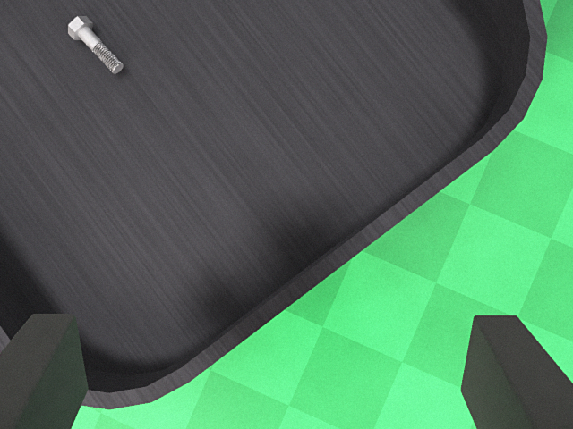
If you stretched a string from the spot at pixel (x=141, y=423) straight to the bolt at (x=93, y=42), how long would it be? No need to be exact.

14 cm

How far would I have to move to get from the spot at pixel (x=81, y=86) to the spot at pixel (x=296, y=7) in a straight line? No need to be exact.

8 cm

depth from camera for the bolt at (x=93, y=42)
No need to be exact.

20 cm

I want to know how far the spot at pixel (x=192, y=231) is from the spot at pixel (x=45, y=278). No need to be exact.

6 cm

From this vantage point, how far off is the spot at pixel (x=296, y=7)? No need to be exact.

21 cm

